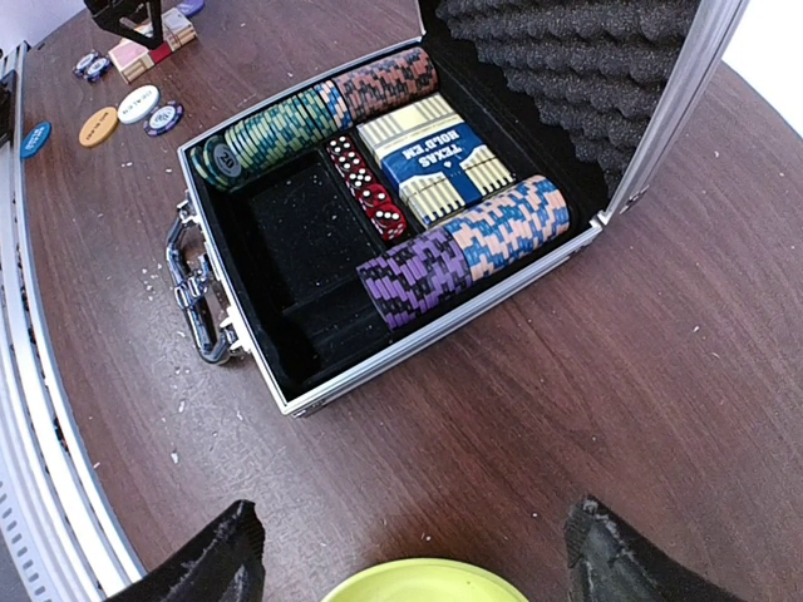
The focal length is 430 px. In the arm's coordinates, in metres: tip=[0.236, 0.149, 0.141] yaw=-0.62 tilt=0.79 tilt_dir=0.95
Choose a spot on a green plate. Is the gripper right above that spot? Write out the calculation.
Green plate: at (422, 580)
Where the gripper would land: (415, 489)
Offset right in the picture ≈ 0.004 m
Offset up in the picture ≈ -0.050 m
Picture right, in the arm's axes = (cos(yaw), sin(yaw)) = (cos(-0.62), sin(-0.62)) = (0.814, -0.581)
Picture up, in the arm's axes = (-sin(yaw), cos(yaw)) = (0.581, 0.814)
Move = offset right * picture right + offset up * picture up = 0.004 * (0.814, -0.581) + (-0.050) * (0.581, 0.814) = (-0.026, -0.043) m
Target = tip + move = (0.236, 0.149) + (-0.026, -0.043) = (0.210, 0.106) m
Length of the move = sqrt((-0.026)^2 + (-0.043)^2) = 0.050 m
Lined up (within 0.02 m)? 0.050 >= 0.02, so no
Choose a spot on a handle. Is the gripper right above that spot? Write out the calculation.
Handle: at (193, 282)
Where the gripper would land: (415, 489)
Offset right in the picture ≈ -0.133 m
Offset up in the picture ≈ 0.116 m
Picture right, in the arm's axes = (cos(yaw), sin(yaw)) = (cos(-0.62), sin(-0.62)) = (0.814, -0.581)
Picture up, in the arm's axes = (-sin(yaw), cos(yaw)) = (0.581, 0.814)
Move = offset right * picture right + offset up * picture up = -0.133 * (0.814, -0.581) + 0.116 * (0.581, 0.814) = (-0.041, 0.172) m
Target = tip + move = (0.236, 0.149) + (-0.041, 0.172) = (0.195, 0.321) m
Length of the move = sqrt((-0.041)^2 + 0.172^2) = 0.177 m
Lined up (within 0.02 m)? 0.177 >= 0.02, so no
